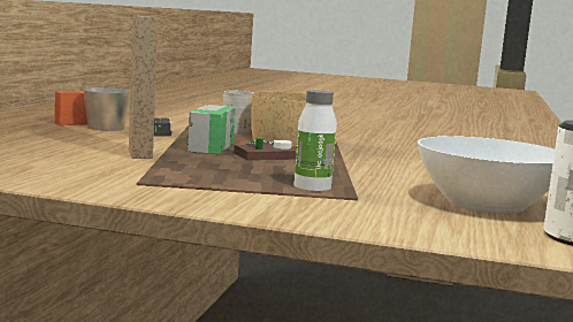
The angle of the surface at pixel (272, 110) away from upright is 1°.
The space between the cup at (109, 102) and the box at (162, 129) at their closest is 3.7cm.
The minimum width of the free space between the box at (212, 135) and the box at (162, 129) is 6.7cm.
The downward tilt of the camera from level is 11°.
